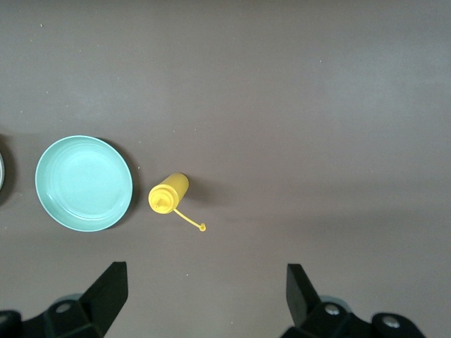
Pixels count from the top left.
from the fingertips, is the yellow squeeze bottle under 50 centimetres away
Yes.

